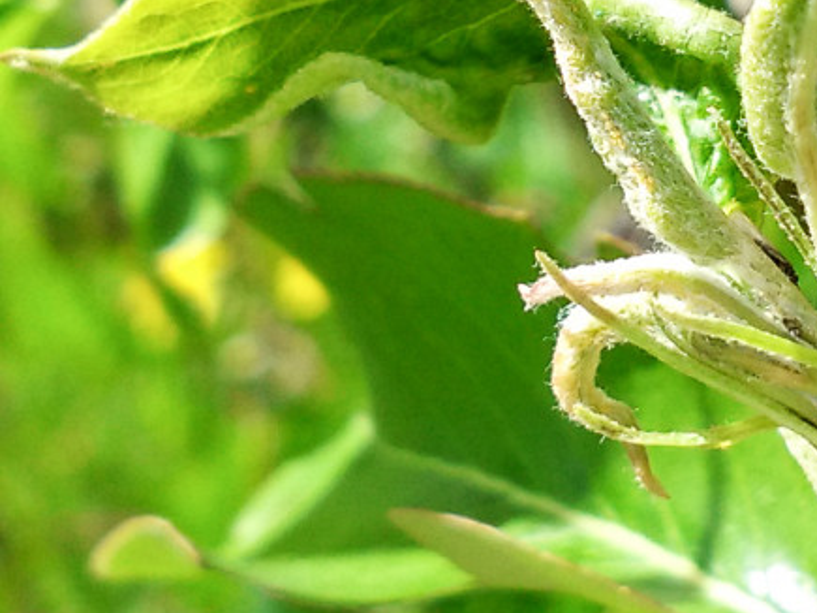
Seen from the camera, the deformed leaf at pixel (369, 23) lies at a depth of 204 mm.
